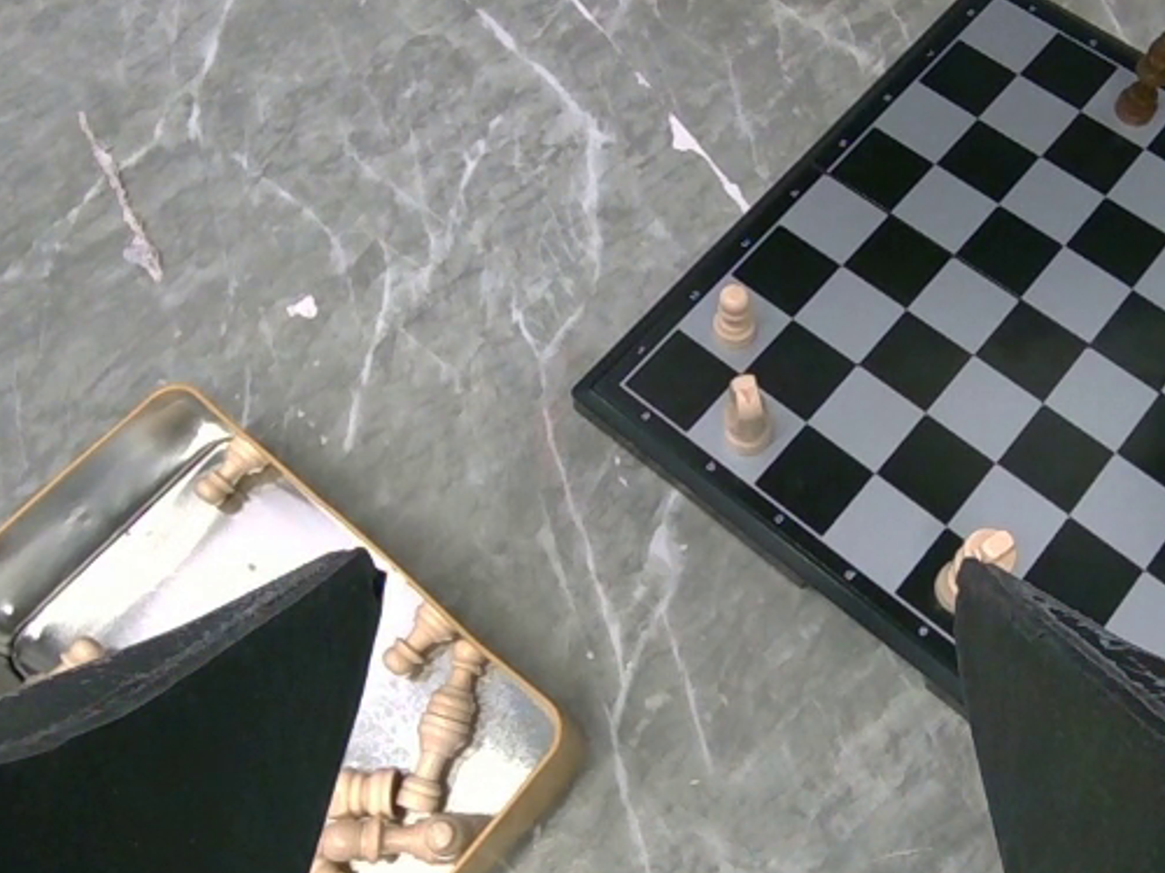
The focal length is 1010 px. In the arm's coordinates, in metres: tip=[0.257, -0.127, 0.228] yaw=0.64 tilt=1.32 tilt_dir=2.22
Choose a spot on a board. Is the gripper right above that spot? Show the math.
Board: pixel (1079, 362)
Where the gripper would land: (693, 774)
Gap right in the picture ≈ 0.145 m
Gap up in the picture ≈ 0.150 m
Picture right, in the arm's axes = (cos(yaw), sin(yaw)) = (cos(0.64), sin(0.64)) = (0.802, 0.597)
Picture up, in the arm's axes = (-sin(yaw), cos(yaw)) = (-0.597, 0.802)
Move = gap right · picture right + gap up · picture up = 0.145 · (0.802, 0.597) + 0.150 · (-0.597, 0.802) = (0.027, 0.207) m
New position = tip + move = (0.257, -0.127) + (0.027, 0.207) = (0.284, 0.080) m
Length of the move = √(0.027² + 0.207²) = 0.209 m
Lined up (within 0.02 m)? 0.209 ≥ 0.02, so no
